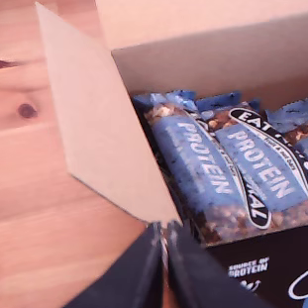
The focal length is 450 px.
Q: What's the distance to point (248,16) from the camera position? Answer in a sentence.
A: The distance between the lens and point (248,16) is 0.260 meters.
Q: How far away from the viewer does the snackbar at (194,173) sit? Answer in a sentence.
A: Relative to the camera, the snackbar at (194,173) sits at a depth of 0.227 meters.
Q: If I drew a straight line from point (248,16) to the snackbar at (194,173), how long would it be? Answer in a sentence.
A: In the real scene, point (248,16) and the snackbar at (194,173) are separated by 0.102 meters, point to point.
